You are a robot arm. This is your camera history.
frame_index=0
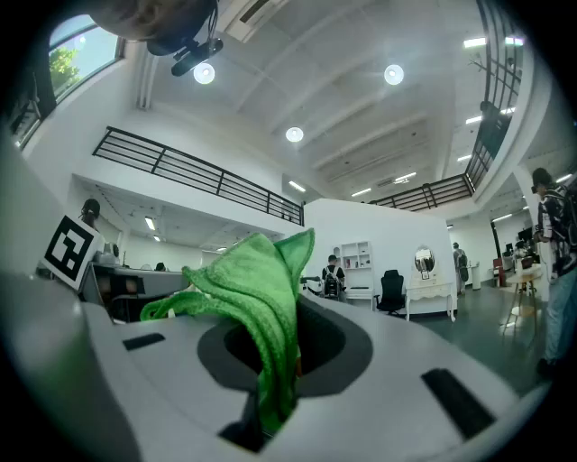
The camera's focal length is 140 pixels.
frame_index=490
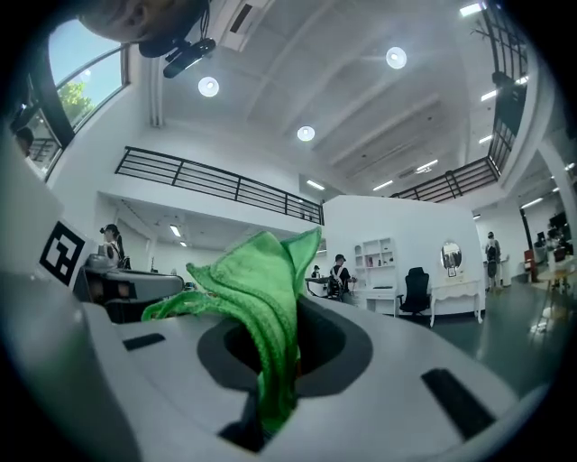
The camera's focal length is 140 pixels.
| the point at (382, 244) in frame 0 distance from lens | 272 centimetres |
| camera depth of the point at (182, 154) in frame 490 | 263 centimetres |
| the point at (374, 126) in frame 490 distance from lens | 368 centimetres |
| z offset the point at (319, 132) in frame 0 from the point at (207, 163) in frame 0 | 153 centimetres |
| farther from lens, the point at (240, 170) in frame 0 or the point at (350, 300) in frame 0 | the point at (240, 170) in frame 0 |
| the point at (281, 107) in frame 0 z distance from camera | 343 centimetres |
